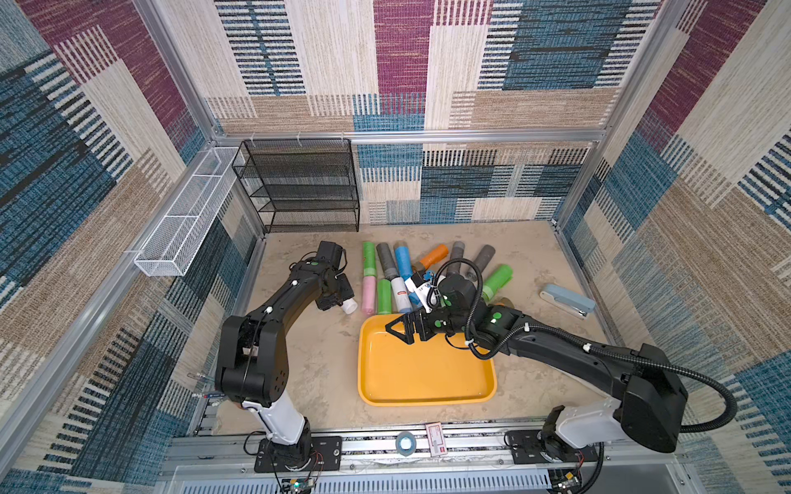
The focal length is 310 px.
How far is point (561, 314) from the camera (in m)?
0.988
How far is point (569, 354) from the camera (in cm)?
49.2
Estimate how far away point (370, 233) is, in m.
1.215
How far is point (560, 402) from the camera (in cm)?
82.1
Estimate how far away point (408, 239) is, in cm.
119.8
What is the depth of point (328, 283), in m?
0.692
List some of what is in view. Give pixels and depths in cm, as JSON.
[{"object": "tape roll on rail", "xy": [399, 436], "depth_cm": 76.6}]
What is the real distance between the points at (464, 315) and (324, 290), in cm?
30.5
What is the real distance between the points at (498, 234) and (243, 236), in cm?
95.6
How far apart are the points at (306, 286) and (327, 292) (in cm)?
14.5
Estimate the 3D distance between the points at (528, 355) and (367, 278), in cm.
61.6
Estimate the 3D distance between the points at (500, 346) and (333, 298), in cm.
44.4
